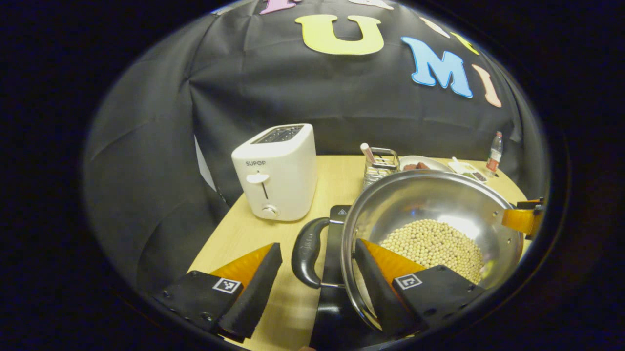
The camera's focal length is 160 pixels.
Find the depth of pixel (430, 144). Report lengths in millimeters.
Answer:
From the lens, pixel (430, 144) is about 523 mm away.
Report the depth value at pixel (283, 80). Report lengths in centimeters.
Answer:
The camera sees pixel (283, 80) at a depth of 46.6 cm.
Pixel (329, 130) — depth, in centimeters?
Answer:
From where the picture was taken, pixel (329, 130) is about 56.6 cm away.
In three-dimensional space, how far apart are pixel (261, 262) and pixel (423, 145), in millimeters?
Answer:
The estimated distance from pixel (423, 145) to pixel (261, 262) is 709 mm.
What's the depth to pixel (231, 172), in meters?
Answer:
Looking through the camera, pixel (231, 172) is about 0.738 m away.
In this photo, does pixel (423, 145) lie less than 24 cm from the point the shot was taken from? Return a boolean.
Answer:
False
